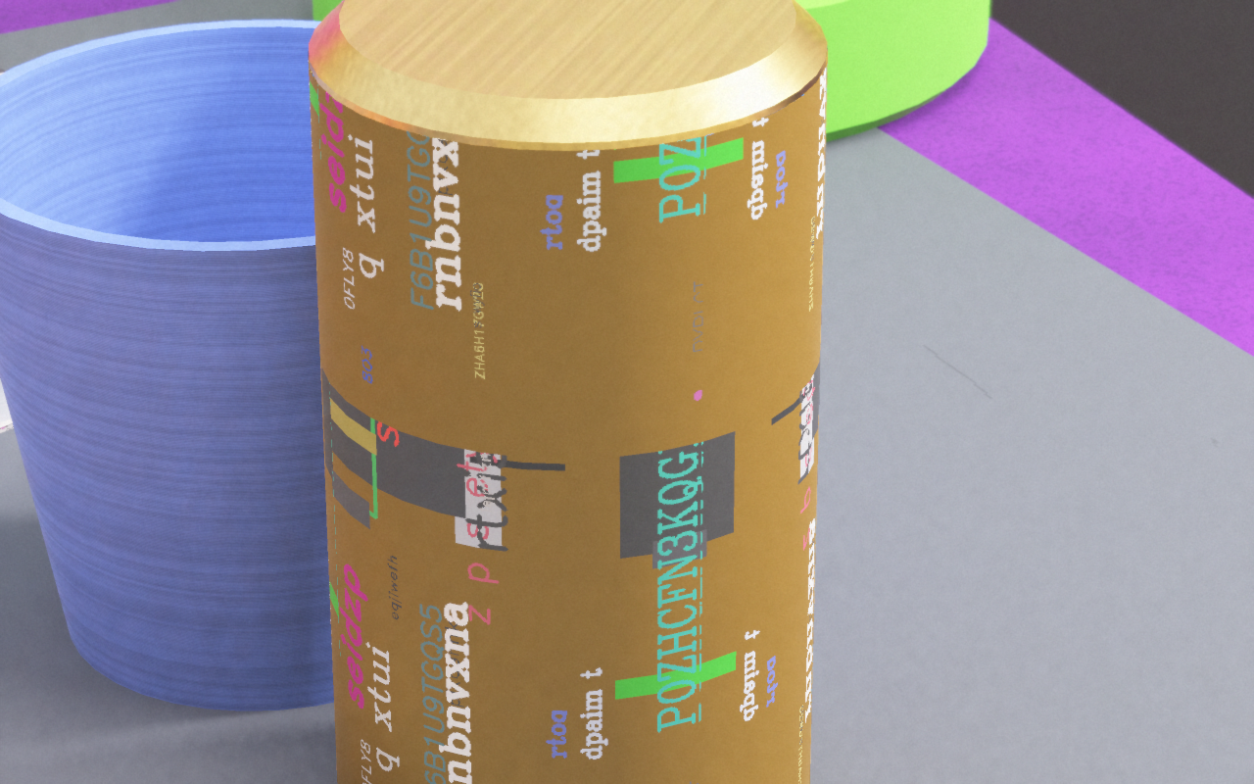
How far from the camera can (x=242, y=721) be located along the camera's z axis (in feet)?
1.840

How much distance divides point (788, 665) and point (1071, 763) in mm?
65

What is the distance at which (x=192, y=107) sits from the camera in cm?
59.4

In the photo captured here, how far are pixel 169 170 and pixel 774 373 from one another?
0.150 meters

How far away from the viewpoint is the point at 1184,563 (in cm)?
60.4

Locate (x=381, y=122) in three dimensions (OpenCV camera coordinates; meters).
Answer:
(-0.030, -0.033, 0.461)

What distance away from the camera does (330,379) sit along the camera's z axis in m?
0.490

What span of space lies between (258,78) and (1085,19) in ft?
2.550

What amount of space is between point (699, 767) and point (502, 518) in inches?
1.83

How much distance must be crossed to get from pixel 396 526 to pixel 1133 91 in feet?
2.825

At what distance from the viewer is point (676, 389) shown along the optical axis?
0.471 metres

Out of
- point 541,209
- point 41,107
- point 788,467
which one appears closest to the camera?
point 541,209

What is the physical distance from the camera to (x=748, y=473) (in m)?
0.483

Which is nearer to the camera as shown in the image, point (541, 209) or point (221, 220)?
point (541, 209)

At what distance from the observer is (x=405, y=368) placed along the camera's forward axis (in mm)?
474

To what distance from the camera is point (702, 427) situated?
0.475m

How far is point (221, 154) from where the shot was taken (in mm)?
597

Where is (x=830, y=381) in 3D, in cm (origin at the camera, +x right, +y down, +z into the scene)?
(3.6, -0.2, 66.3)

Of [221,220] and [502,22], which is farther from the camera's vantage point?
[221,220]

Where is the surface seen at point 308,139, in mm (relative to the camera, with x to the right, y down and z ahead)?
(-50, -40, 597)

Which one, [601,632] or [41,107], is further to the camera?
[41,107]

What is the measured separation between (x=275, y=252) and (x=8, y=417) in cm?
14.5

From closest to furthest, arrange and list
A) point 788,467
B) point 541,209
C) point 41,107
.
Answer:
point 541,209 → point 788,467 → point 41,107
